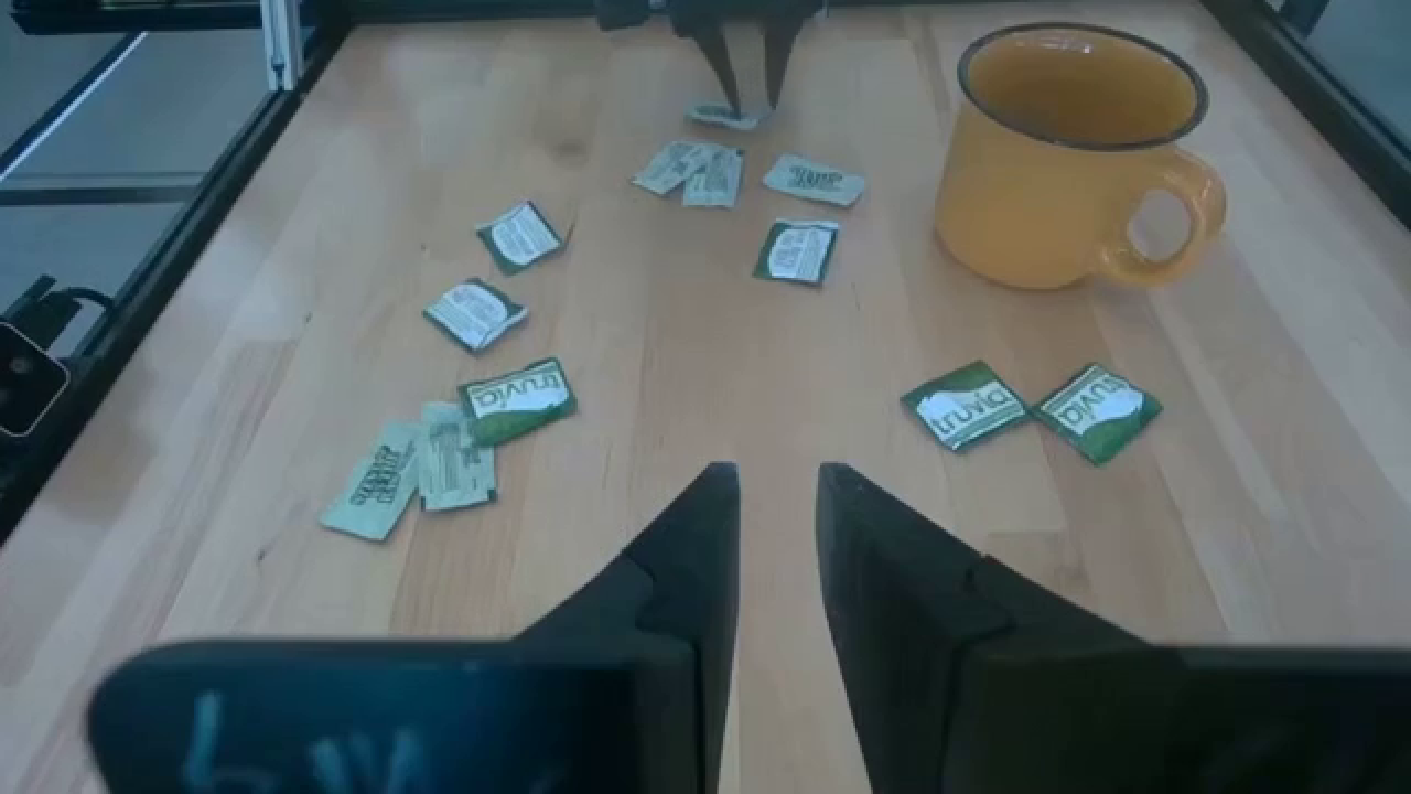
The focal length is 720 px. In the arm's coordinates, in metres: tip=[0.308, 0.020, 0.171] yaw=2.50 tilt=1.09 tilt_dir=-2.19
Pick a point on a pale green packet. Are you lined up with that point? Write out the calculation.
Pale green packet: pixel (516, 400)
Where the gripper would land if lowered straight down: below the picture
Gap right in the picture ≈ -0.107 m
Gap up in the picture ≈ 0.172 m
Picture right, in the arm's axes = (cos(yaw), sin(yaw)) = (cos(2.50), sin(2.50)) = (-0.801, 0.598)
Picture up, in the arm's axes = (-sin(yaw), cos(yaw)) = (-0.598, -0.801)
Move = gap right × picture right + gap up × picture up = -0.107 × (-0.801, 0.598) + 0.172 × (-0.598, -0.801) = (-0.017, -0.202) m
Target = tip + move = (0.308, 0.020) + (-0.017, -0.202) = (0.291, -0.182) m
Distance to move = √((-0.017)² + (-0.202)²) = 0.203 m
Lined up (within 0.02 m)? 0.203 ≥ 0.02, so no
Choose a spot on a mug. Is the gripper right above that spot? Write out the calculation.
Mug: pixel (1085, 98)
Where the gripper would land if lowered straight down: below the picture
Gap right in the picture ≈ 0.188 m
Gap up in the picture ≈ 0.309 m
Picture right, in the arm's axes = (cos(yaw), sin(yaw)) = (cos(2.50), sin(2.50)) = (-0.801, 0.598)
Picture up, in the arm's axes = (-sin(yaw), cos(yaw)) = (-0.598, -0.801)
Move = gap right × picture right + gap up × picture up = 0.188 × (-0.801, 0.598) + 0.309 × (-0.598, -0.801) = (-0.335, -0.135) m
Target = tip + move = (0.308, 0.020) + (-0.335, -0.135) = (-0.027, -0.115) m
Distance to move = √((-0.335)² + (-0.135)²) = 0.361 m
Lined up (within 0.02 m)? 0.361 ≥ 0.02, so no
